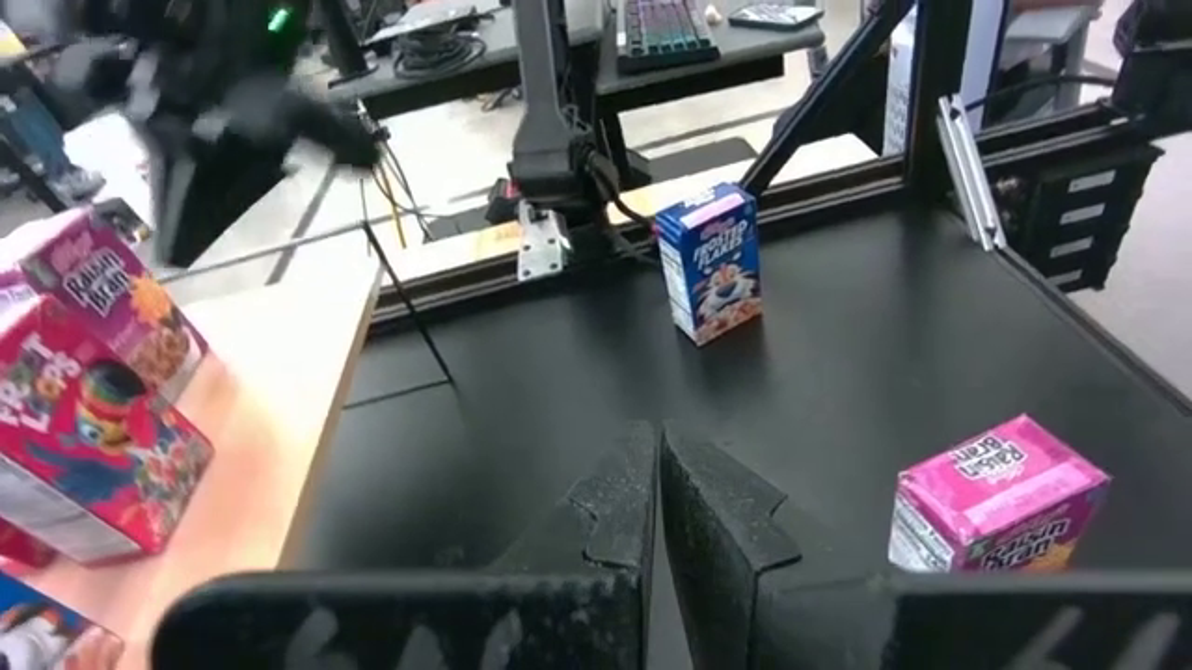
For the blue cereal box at (710,252), is its width over 5cm? Reply YES or NO.
YES
whats closer to the camera the blue cereal box at (710,252) or the pink Raisin Bran box at (995,501)
the pink Raisin Bran box
